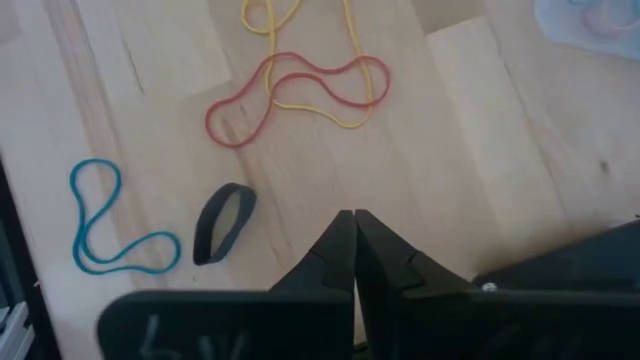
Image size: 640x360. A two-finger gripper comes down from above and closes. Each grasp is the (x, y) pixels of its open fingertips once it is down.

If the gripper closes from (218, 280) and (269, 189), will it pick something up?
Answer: No

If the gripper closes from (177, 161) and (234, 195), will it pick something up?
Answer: No

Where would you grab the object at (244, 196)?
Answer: [[193, 203], [252, 240]]

